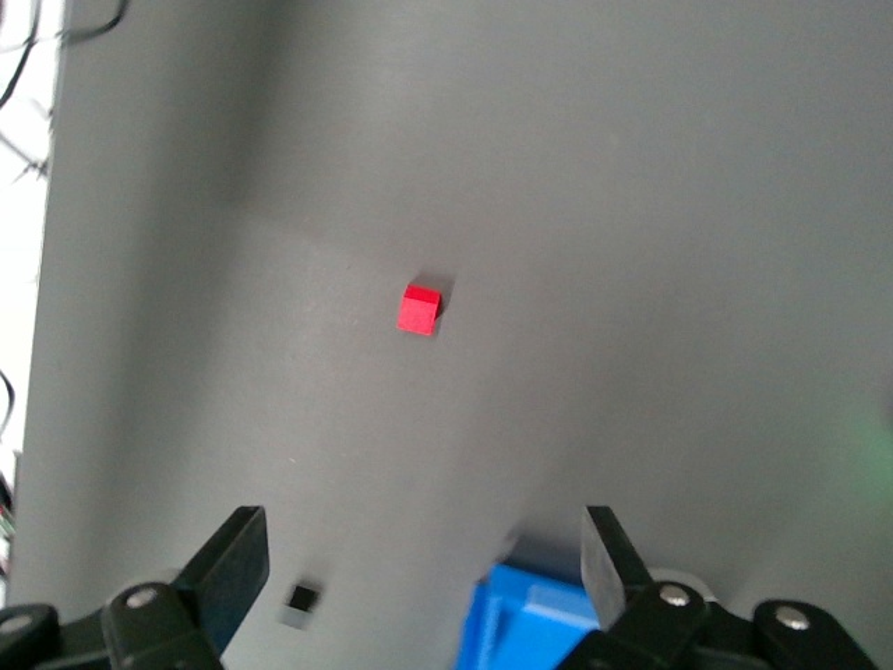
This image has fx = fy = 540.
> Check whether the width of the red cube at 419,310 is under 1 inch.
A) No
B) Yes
A)
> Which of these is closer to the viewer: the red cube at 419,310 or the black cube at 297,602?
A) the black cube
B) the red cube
B)
